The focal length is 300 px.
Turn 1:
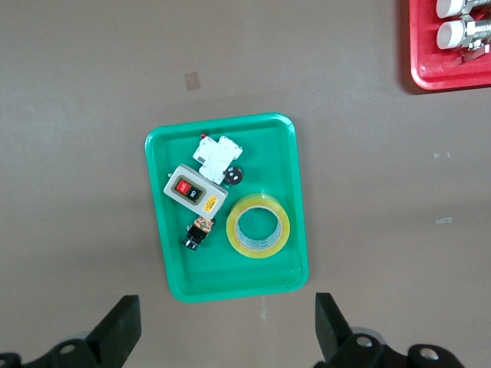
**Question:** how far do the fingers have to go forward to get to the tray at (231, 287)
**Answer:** Approx. 39.5 cm

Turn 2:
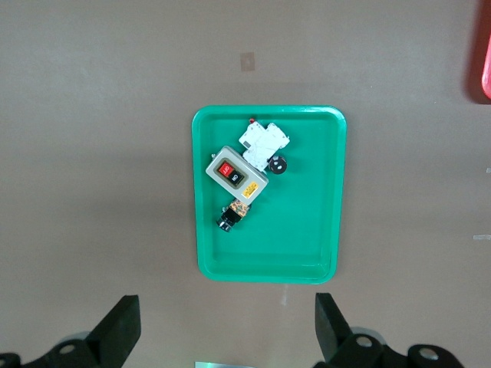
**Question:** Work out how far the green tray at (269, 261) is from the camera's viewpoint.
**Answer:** Approx. 59.3 cm

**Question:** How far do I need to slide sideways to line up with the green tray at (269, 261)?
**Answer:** Right by 5.3 cm

